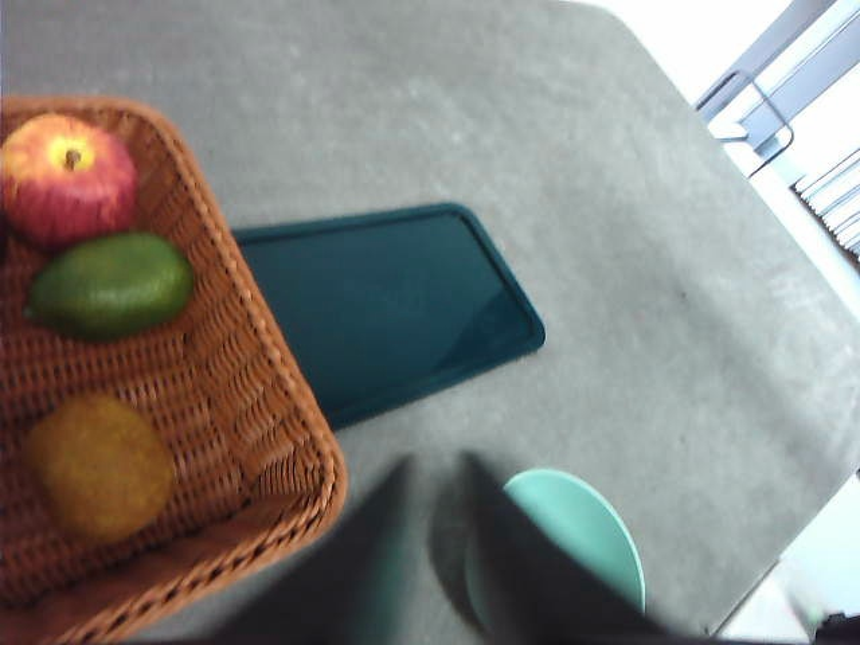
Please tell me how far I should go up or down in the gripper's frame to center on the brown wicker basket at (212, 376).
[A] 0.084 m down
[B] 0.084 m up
[A]

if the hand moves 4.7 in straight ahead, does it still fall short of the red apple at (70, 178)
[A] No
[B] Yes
[B]

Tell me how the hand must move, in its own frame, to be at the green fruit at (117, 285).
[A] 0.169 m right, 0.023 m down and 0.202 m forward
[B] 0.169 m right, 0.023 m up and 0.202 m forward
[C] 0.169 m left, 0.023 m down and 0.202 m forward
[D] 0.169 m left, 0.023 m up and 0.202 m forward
[C]

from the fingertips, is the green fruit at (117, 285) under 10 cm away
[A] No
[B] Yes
[A]

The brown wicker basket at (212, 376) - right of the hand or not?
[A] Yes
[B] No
[B]

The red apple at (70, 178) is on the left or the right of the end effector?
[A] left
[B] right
[A]

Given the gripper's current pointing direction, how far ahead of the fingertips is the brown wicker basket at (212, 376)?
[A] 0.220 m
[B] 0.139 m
[A]

